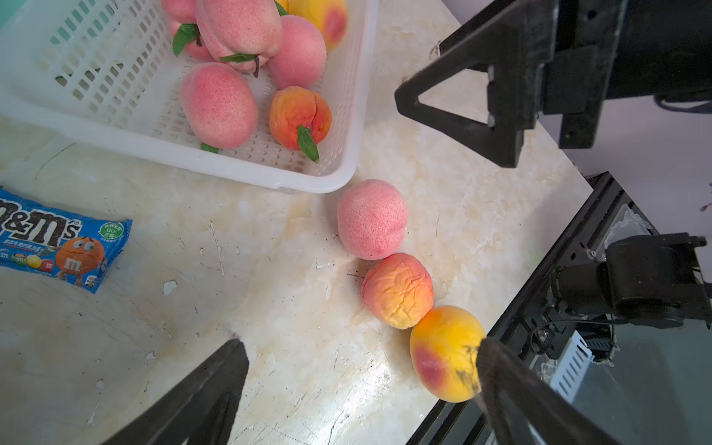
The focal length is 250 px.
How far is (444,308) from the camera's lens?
0.263m

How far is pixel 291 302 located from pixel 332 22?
1.109 feet

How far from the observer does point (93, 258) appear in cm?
21.5

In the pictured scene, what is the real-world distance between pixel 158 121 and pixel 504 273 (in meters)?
0.480

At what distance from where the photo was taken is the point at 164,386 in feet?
0.707

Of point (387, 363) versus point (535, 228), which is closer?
point (387, 363)

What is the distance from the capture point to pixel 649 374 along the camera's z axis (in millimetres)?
380

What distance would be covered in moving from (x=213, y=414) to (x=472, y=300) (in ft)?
1.082

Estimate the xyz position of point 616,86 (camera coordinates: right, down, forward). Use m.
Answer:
(0.121, -0.056, 0.116)

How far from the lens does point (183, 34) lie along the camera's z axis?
0.874 ft

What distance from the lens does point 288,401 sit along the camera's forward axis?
0.239m

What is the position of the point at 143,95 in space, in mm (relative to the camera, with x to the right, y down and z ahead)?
(-234, -121, 270)

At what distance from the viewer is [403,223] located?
0.259 metres

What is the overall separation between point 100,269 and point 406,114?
11.13 inches

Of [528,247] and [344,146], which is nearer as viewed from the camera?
[344,146]

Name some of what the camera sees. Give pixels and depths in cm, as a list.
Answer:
- yellow peach [443,352]: 23.2 cm

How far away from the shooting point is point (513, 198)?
42.4 cm

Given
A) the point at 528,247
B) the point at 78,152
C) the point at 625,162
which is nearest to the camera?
the point at 78,152
